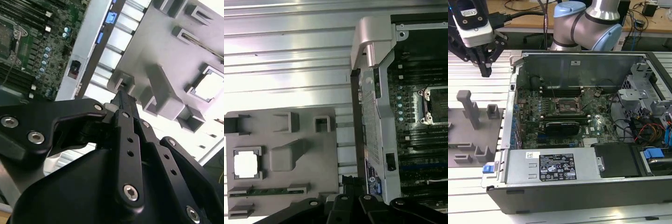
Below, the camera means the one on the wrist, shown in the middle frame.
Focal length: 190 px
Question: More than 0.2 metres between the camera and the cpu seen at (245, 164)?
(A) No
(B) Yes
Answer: (B)

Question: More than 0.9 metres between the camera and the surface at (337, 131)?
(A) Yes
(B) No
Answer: (B)

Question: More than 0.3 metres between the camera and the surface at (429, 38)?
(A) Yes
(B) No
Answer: (B)

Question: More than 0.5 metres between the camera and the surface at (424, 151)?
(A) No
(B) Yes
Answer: (A)

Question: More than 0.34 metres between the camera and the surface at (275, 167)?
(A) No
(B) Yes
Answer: (A)

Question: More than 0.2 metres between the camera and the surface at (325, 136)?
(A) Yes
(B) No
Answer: (A)

